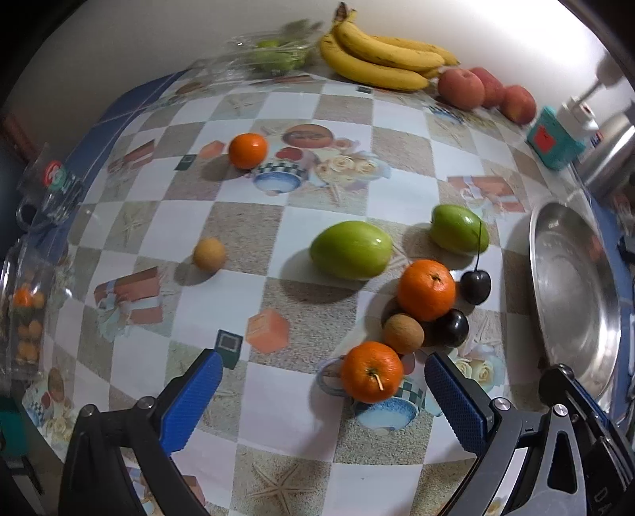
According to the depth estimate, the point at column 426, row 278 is 13.6 cm from the camera.
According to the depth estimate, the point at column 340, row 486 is 12.1 cm from the camera.
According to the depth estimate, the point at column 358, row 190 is 19.4 cm from the camera.
